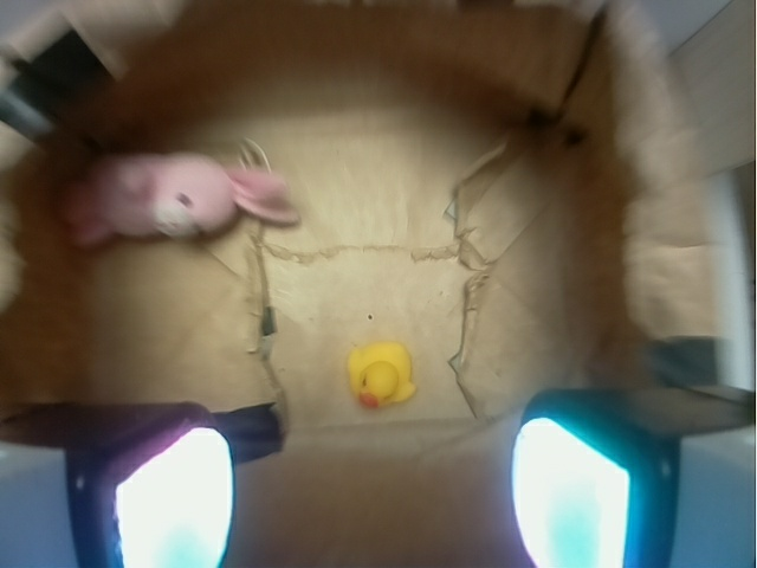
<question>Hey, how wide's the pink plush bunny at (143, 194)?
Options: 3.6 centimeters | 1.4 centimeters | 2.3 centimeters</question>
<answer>3.6 centimeters</answer>
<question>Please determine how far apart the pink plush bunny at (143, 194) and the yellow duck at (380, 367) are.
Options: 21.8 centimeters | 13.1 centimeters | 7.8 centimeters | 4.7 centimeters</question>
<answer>13.1 centimeters</answer>
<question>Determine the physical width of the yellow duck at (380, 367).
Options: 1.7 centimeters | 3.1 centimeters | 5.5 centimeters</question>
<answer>3.1 centimeters</answer>
